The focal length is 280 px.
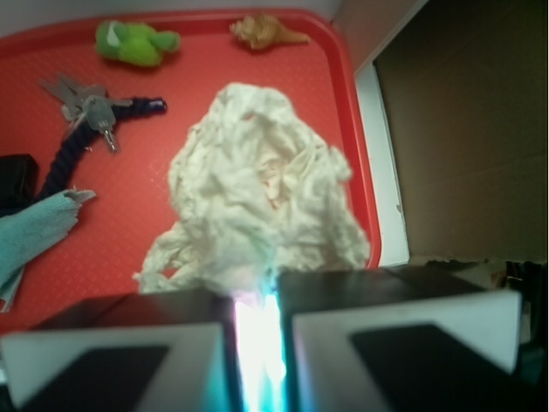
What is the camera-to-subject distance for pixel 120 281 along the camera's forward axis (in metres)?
0.270

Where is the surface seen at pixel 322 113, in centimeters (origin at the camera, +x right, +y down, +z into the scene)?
(7.0, -10.9, 31.7)

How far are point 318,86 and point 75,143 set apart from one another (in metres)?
0.263

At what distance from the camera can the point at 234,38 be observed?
30.7 cm

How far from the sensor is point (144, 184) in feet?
0.921

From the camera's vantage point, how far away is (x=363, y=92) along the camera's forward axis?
0.338 m

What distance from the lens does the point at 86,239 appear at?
26.9 centimetres

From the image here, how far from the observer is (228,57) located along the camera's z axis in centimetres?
30.4

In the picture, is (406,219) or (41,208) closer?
(41,208)

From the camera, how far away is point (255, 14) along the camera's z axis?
29.6 cm

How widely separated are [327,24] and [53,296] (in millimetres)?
408

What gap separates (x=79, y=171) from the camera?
0.892 ft

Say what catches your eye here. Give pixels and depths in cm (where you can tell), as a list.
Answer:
- crumpled white paper (258, 202)
- orange tray (356, 146): 30.7 cm

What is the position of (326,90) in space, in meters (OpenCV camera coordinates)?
(0.075, -0.137, 0.320)

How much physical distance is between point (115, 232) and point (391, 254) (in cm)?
30.8

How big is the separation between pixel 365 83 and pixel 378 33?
7.0cm
